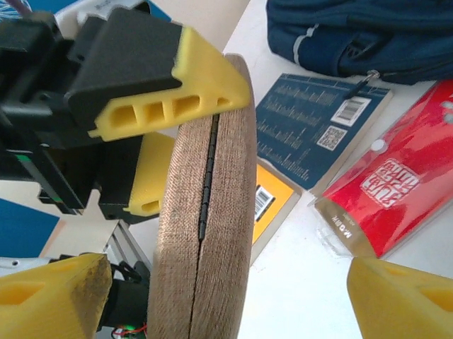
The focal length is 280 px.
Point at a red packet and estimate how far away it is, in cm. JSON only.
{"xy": [400, 183], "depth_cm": 22.1}
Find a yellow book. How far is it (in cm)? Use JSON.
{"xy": [276, 198], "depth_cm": 30.8}
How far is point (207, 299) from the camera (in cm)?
8.3
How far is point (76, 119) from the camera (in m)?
0.094
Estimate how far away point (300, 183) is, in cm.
29.0
